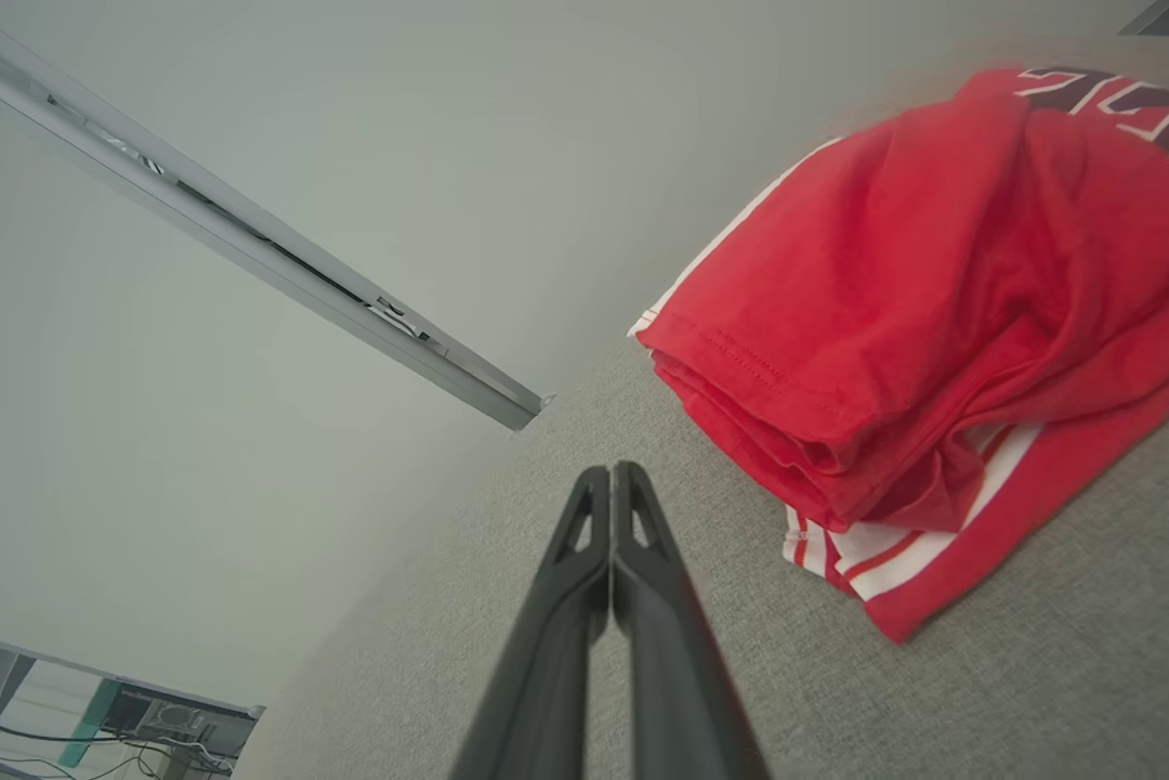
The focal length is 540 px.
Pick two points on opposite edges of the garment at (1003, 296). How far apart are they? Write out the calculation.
True size ~ 14.4 cm
Edge pixels: (863, 131), (1132, 448)
Size in the image = sqrt((1132 - 863)**2 + (448 - 131)**2) = 416 px
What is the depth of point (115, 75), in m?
0.511
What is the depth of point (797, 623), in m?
0.193
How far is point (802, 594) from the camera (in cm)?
19.6
